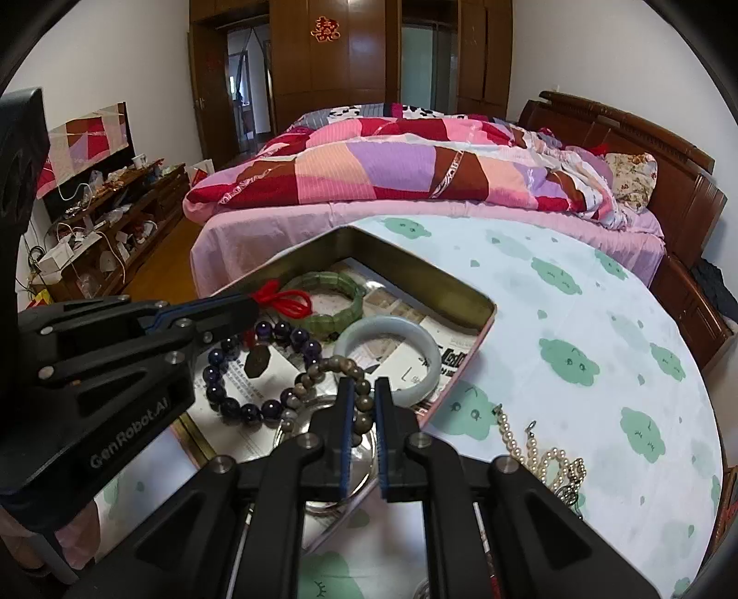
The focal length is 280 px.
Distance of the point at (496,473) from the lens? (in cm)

6.1 centimetres

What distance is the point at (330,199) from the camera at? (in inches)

28.5 inches

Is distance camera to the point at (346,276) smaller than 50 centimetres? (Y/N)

Y

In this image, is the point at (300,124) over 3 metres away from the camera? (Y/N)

N

